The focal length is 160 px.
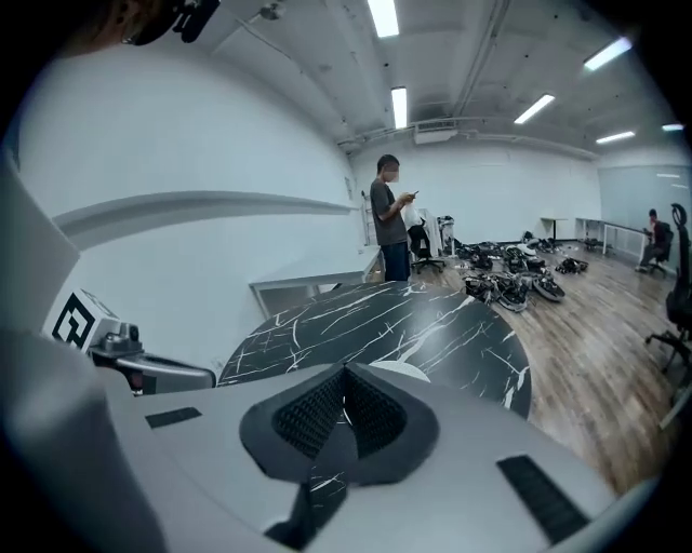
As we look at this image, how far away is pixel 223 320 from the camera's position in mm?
990

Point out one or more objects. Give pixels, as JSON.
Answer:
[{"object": "plate", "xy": [402, 372]}]

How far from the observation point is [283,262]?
5.468 feet

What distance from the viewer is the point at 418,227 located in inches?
95.13

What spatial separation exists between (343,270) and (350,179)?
378.5cm

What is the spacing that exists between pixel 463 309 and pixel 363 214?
440.9cm

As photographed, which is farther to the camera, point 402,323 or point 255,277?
point 255,277

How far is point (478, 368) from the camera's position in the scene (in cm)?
23.3

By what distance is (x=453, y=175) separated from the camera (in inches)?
128.08

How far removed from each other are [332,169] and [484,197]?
148.61 inches

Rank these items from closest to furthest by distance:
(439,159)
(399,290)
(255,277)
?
(399,290)
(255,277)
(439,159)

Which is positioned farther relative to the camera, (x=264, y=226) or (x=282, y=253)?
(x=282, y=253)

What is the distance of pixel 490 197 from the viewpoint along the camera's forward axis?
3.067 m

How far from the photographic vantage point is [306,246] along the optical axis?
82.16 inches

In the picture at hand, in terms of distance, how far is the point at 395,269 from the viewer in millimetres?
1415

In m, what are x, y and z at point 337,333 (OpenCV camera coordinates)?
(-0.027, 0.156, 0.454)

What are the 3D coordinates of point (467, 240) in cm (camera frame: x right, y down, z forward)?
(314.7, -101.2, 363.3)

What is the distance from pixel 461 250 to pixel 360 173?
325.9cm
